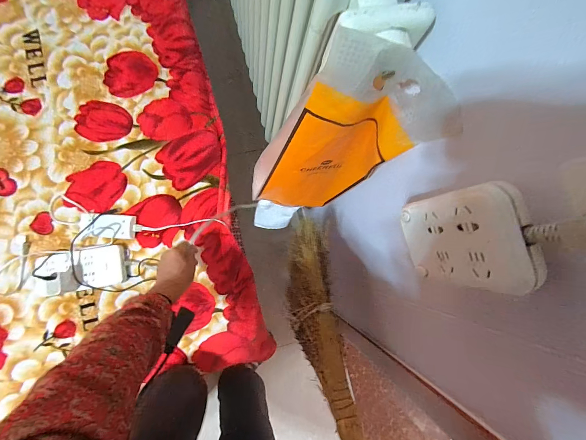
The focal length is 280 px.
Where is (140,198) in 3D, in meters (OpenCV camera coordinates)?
(-0.388, -0.054, 0.717)

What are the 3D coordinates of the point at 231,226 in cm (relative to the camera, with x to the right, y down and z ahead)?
(-15.9, 1.6, 73.5)

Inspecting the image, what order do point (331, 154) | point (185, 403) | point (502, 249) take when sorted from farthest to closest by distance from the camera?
point (185, 403), point (331, 154), point (502, 249)

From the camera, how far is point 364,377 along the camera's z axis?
3.766ft

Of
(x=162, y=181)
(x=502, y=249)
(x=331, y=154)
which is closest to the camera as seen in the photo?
(x=502, y=249)

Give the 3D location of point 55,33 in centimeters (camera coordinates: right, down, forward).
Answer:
(-62.5, -49.0, 74.5)

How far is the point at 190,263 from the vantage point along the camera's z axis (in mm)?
565

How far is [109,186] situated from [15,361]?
0.458m

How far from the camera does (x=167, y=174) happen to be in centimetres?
72.5

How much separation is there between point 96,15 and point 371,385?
152.3 cm

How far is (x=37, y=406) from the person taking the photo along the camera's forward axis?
25.4cm

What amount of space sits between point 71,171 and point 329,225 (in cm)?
69.4

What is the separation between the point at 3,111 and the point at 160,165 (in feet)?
1.362

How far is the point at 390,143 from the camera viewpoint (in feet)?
1.226

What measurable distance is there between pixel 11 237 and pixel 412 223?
0.903 meters

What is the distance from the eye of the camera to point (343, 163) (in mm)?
496

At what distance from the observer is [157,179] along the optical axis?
28.16 inches

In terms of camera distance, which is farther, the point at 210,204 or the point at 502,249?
the point at 210,204

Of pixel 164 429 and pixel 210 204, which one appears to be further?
pixel 210 204

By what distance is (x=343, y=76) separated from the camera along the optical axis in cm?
29.7

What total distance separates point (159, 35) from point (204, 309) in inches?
28.95

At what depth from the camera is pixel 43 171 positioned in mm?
712
